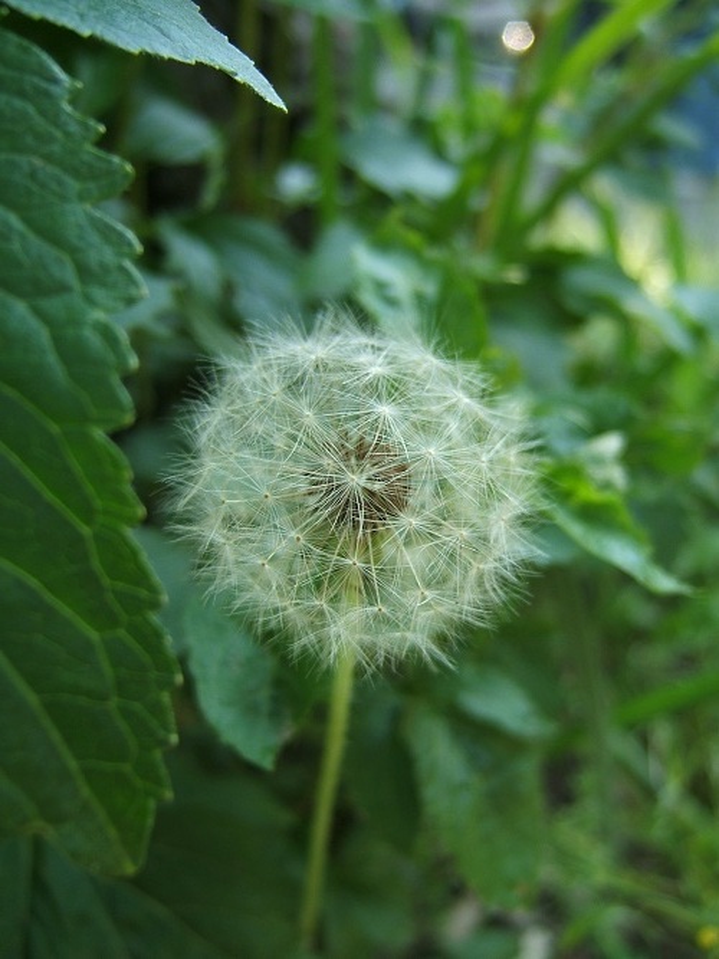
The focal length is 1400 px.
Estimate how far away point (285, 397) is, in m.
0.190
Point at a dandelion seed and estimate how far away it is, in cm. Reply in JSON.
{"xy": [357, 492], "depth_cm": 18.0}
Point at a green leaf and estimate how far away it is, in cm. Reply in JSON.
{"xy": [479, 804], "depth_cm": 22.5}
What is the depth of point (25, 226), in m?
0.172
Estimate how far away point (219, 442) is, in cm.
19.1
